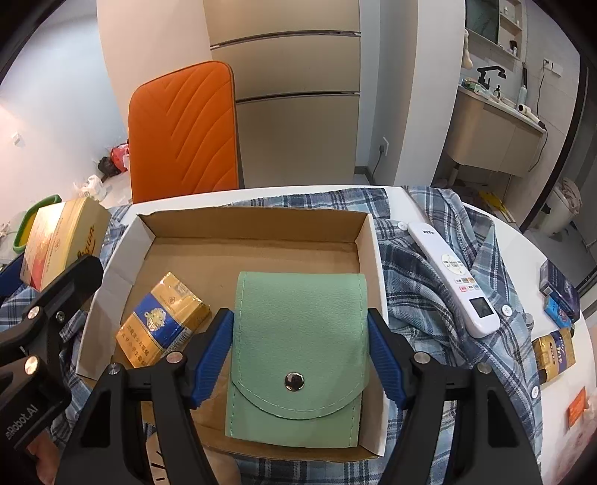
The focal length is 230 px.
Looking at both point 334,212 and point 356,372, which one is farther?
point 334,212

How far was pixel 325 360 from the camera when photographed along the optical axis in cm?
10.1

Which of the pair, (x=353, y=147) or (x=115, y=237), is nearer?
(x=115, y=237)

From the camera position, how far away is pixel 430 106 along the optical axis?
29.22 inches

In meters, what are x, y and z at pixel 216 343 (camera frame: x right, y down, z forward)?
(-0.034, 0.038, 0.085)

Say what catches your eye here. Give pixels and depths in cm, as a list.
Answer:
- white remote (453, 278): 16.4 cm
- green snap pouch (299, 350): 10.3 cm
- box (253, 224): 21.1 cm
- blue plaid shirt (448, 299): 15.4 cm

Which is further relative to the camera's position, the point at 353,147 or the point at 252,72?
the point at 353,147

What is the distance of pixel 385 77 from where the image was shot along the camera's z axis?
0.898m

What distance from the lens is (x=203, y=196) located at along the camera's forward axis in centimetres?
30.1

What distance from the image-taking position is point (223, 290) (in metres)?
0.197

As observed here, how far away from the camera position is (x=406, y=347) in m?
0.078

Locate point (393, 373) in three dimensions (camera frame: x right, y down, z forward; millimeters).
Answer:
(34, 44, 69)

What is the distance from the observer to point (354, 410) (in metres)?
0.089

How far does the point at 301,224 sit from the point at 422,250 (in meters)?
0.121

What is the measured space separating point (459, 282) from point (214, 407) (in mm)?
222

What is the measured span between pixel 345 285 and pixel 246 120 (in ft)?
2.863

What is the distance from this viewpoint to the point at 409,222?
9.07 inches

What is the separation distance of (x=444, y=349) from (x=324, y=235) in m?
0.150
